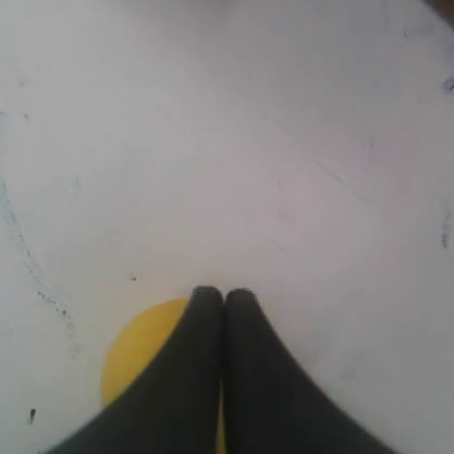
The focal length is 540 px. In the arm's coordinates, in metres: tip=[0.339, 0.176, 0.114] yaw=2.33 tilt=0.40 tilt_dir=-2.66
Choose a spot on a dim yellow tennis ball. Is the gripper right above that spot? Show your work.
Dim yellow tennis ball: at (124, 352)
Going straight down, the gripper lands at: (189, 268)
Error right in the picture ≈ -0.025 m
Error up in the picture ≈ -0.034 m
Picture right, in the arm's axes = (cos(yaw), sin(yaw)) = (cos(2.33), sin(2.33)) = (-0.688, 0.725)
Picture up, in the arm's axes = (-sin(yaw), cos(yaw)) = (-0.725, -0.688)
Move = error right × picture right + error up × picture up = -0.025 × (-0.688, 0.725) + (-0.034) × (-0.725, -0.688) = (0.042, 0.005) m
New position = tip + move = (0.339, 0.176) + (0.042, 0.005) = (0.381, 0.181) m
Length of the move = √(0.042² + 0.005²) = 0.042 m
Lined up (within 0.02 m)? 0.042 ≥ 0.02, so no
